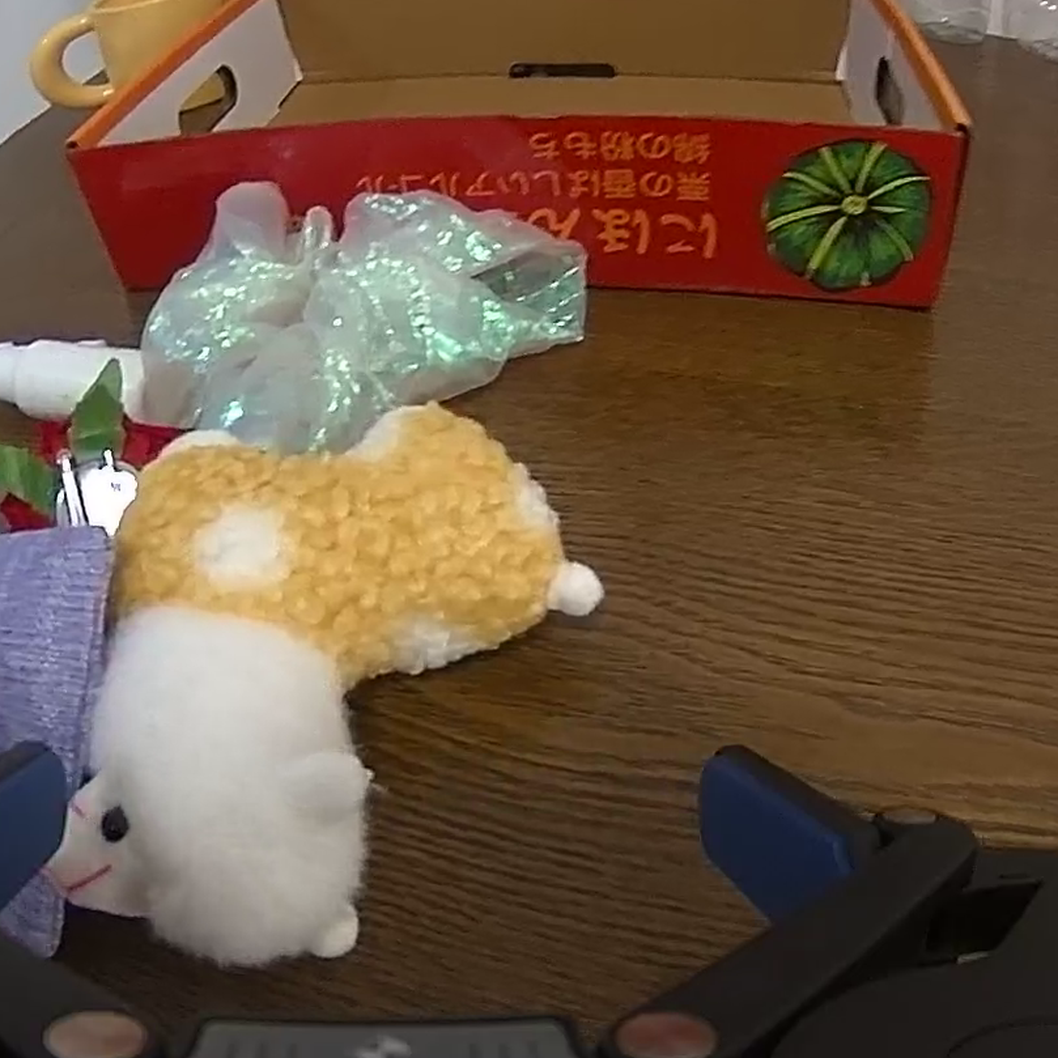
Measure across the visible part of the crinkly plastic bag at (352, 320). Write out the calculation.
True span: about 13.8 cm
Edges: (153, 311), (582, 332)
Apparent span = sqrt((582 - 153)^2 + (332 - 311)^2) = 430 px
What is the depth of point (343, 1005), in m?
0.18
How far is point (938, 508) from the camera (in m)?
0.24
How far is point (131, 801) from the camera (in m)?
0.17
